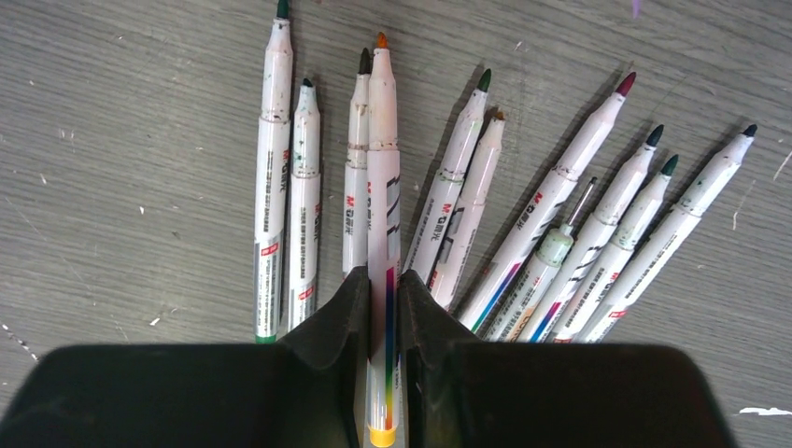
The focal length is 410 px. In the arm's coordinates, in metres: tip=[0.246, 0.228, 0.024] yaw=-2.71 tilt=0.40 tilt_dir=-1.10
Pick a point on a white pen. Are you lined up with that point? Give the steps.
White pen: pixel (680, 221)
Spot straight below the gripper: (382, 277)
Offset right in the image ≈ 0.106 m
Offset up in the image ≈ 0.022 m
Image right, in the arm's axes = (cos(yaw), sin(yaw)) = (cos(-2.71), sin(-2.71)) = (-0.908, -0.418)
Image up, in the arm's axes = (-sin(yaw), cos(yaw)) = (0.418, -0.908)
Move = offset right × image right + offset up × image up = 0.106 × (-0.908, -0.418) + 0.022 × (0.418, -0.908) = (-0.087, -0.064) m
Goal = tip + move = (0.246, 0.228) + (-0.087, -0.064) = (0.159, 0.164) m
Distance to move = √((-0.087)² + (-0.064)²) = 0.108 m
Lined up (within 0.02 m)? 0.108 ≥ 0.02, so no
